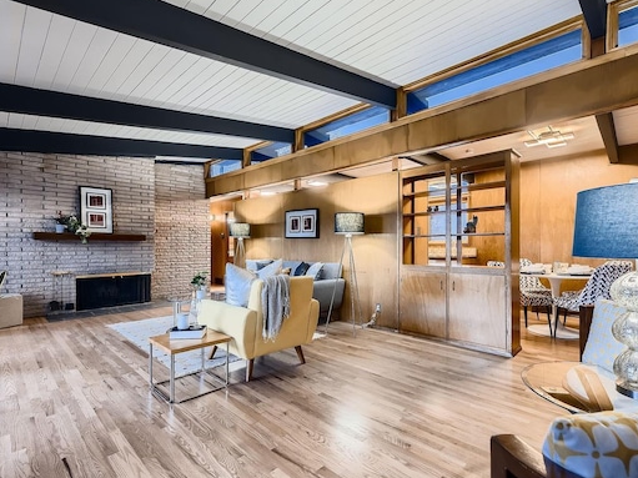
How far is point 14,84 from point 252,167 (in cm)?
375

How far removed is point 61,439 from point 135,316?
4.03m

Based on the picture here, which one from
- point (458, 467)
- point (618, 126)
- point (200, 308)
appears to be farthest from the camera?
point (618, 126)

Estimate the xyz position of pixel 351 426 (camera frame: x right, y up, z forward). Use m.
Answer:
(0.22, -1.28, 2.39)

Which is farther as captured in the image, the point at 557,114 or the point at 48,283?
the point at 48,283

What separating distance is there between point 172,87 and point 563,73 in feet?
12.6

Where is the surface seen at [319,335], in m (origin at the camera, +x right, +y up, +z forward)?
(0.00, -1.32, 4.85)

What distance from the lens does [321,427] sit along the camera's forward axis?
238 centimetres

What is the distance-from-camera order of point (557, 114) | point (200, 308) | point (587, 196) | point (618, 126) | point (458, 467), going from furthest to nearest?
point (618, 126)
point (200, 308)
point (557, 114)
point (458, 467)
point (587, 196)

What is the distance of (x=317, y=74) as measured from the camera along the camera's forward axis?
11.4 ft

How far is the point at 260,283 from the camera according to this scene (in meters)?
3.19

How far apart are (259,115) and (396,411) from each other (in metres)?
4.15

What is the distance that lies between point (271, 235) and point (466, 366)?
476cm

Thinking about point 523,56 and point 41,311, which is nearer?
point 523,56

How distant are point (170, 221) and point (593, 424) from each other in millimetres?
8315

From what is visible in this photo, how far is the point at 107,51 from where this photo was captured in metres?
3.24

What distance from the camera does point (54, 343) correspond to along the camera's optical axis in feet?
14.3

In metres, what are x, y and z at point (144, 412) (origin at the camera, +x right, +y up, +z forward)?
(-1.29, -1.28, 2.59)

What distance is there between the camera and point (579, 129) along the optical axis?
467 centimetres

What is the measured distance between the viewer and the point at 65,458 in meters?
2.04

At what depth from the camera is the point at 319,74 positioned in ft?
11.5

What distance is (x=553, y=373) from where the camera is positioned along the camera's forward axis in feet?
5.89

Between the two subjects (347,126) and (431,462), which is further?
(347,126)
